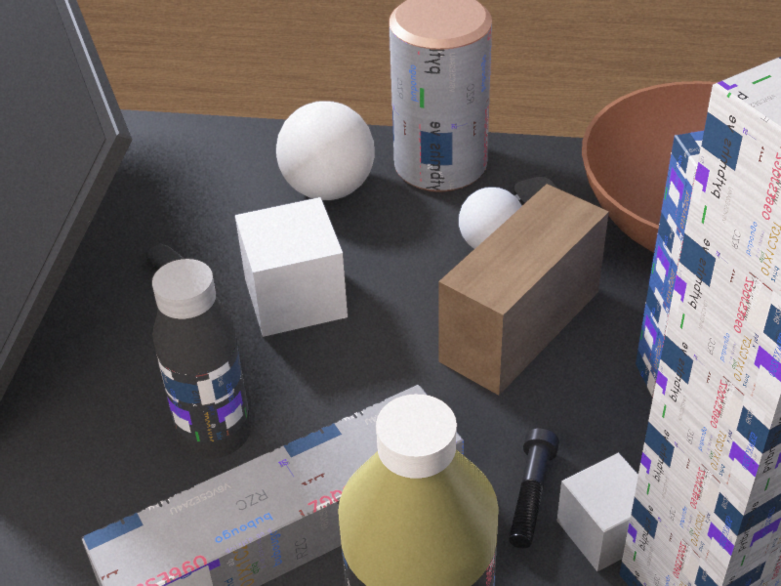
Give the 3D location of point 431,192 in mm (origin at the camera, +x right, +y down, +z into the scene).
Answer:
(28, -70, 811)

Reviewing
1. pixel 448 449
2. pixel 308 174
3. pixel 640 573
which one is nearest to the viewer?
pixel 448 449

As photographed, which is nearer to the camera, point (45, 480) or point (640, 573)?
point (640, 573)

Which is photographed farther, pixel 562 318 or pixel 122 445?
pixel 562 318

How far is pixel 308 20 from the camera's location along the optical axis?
2.632 meters

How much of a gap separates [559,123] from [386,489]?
1951mm

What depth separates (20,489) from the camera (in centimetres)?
63.7

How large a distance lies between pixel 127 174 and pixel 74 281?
11.3cm

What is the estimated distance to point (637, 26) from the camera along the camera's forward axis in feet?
8.436

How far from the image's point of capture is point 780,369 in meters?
0.410

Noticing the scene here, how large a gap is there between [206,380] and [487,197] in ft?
0.760

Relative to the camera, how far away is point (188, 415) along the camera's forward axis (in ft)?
2.046

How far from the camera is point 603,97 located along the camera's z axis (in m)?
2.382

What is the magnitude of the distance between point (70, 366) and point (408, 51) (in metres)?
0.286

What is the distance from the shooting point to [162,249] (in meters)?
0.763

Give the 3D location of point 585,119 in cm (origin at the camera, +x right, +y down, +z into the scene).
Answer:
(38.9, -34.6, 232.8)

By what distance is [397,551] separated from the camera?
17.62 inches

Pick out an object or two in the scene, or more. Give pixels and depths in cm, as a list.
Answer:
- bolt (532,484): 61.1 cm
- cube (292,266): 68.3 cm
